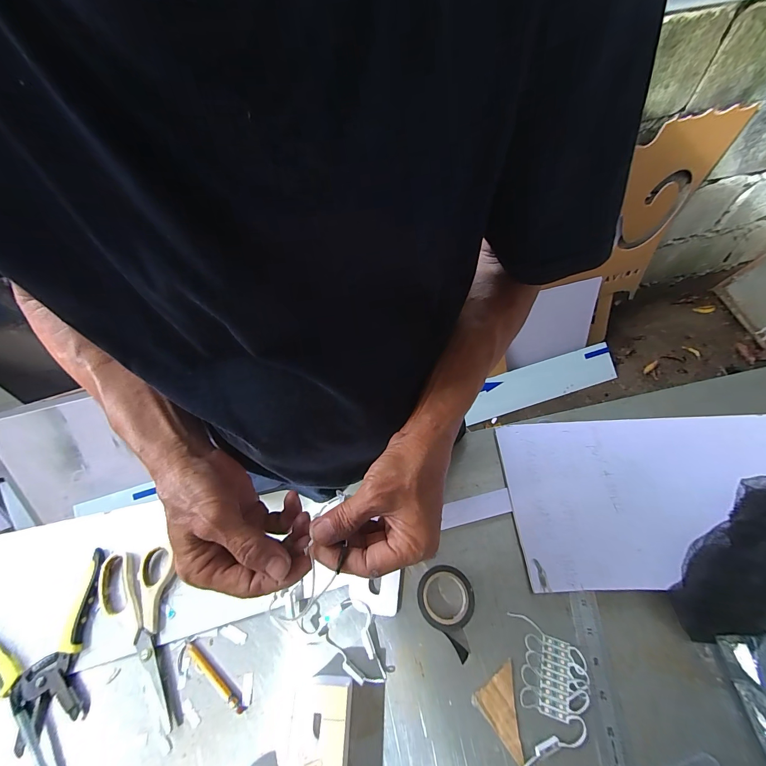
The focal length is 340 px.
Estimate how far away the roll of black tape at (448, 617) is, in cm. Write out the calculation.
Opposite edges: (417, 588), (469, 651)
True size across the view ~ 9.0 cm
Size in the image = sqrt((469 - 417)**2 + (651 - 588)**2) = 82 px
Depth = focal length * true size / size in the image = 340 * 9.0 / 82 = 37.3 cm
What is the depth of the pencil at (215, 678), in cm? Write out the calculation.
Opposite edges: (186, 644), (244, 710)
True size across the view ~ 9.1 cm
Size in the image = sqrt((244 - 186)**2 + (710 - 644)**2) = 88 px
Depth = focal length * true size / size in the image = 340 * 9.1 / 88 = 35.2 cm
